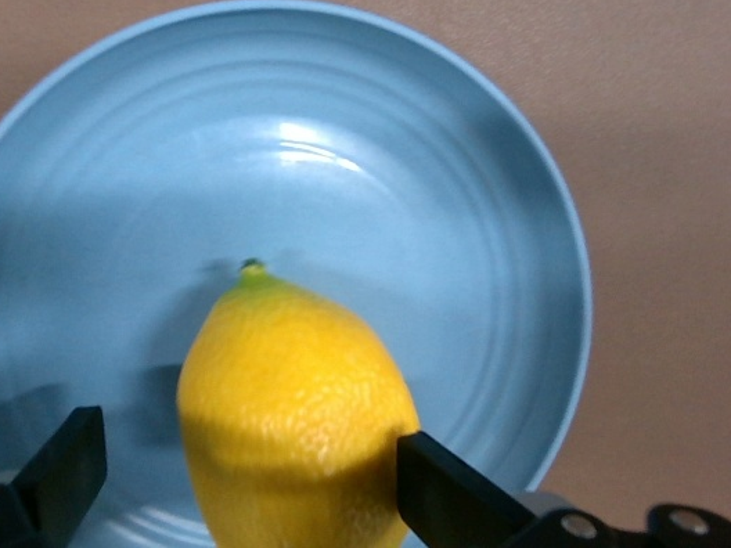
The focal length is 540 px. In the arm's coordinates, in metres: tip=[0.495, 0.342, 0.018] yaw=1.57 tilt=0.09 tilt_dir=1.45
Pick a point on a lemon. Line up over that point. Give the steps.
Lemon: at (299, 417)
Going straight down, the gripper lands at: (258, 412)
Offset right in the image ~ 0.008 m
Offset up in the image ~ 0.017 m
Image right, in the arm's axes = (cos(yaw), sin(yaw)) = (cos(1.57), sin(1.57)) = (0.001, 1.000)
Image up, in the arm's axes = (-sin(yaw), cos(yaw)) = (-1.000, 0.001)
Move = offset right * image right + offset up * image up = 0.008 * (0.001, 1.000) + 0.017 * (-1.000, 0.001) = (-0.017, 0.008) m
Goal = tip + move = (0.495, 0.342) + (-0.017, 0.008) = (0.478, 0.350) m
Distance to move = sqrt((-0.017)**2 + 0.008**2) = 0.019 m
Lined up before moving (within 0.02 m)? 0.019 < 0.02, so yes
